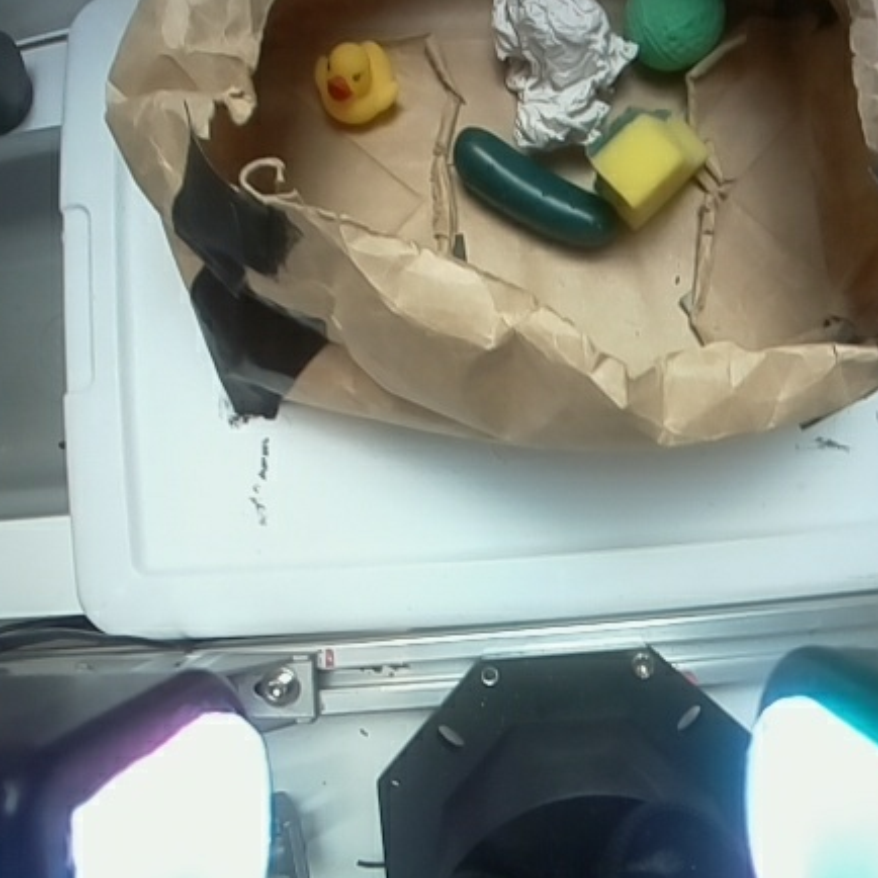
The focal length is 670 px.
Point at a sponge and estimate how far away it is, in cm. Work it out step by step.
Pixel: (648, 156)
Edge pixels: (610, 127), (676, 193)
Span in the image = sqrt((676 - 610)**2 + (193 - 127)**2) = 93 px
Actual span ~ 3.5 cm
Distance = focal length * actual span / span in the image = 670 * 3.5 / 93 = 25.2 cm
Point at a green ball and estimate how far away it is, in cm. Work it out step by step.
Pixel: (674, 15)
Edge pixels: (626, 26), (723, 26)
Span in the image = 723 - 626 = 97 px
Actual span ~ 3.8 cm
Distance = focal length * actual span / span in the image = 670 * 3.8 / 97 = 26.2 cm
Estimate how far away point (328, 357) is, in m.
0.246
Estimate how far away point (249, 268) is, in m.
0.198
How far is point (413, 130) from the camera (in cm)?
28.3
